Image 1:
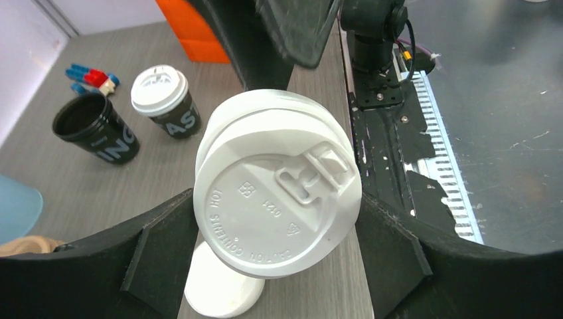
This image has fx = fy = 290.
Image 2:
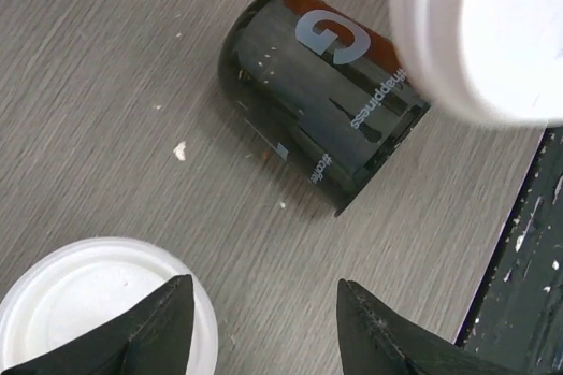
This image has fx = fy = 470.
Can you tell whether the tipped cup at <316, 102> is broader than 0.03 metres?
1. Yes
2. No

1.

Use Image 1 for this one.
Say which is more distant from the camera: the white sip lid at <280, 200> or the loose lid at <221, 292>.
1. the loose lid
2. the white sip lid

1.

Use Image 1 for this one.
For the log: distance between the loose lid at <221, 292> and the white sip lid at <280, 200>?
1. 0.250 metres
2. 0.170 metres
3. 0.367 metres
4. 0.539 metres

1.

